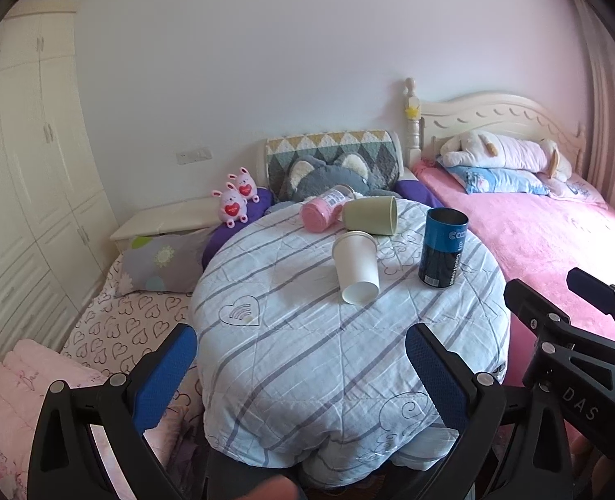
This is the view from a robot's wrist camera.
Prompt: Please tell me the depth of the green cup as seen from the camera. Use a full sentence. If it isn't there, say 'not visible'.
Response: In camera coordinates, the green cup has a depth of 18.8 inches.

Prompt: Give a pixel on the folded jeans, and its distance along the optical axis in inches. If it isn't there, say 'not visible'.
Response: not visible

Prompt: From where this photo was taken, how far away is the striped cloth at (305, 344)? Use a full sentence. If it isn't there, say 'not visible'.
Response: Measured from the camera, the striped cloth at (305, 344) is 12.1 inches away.

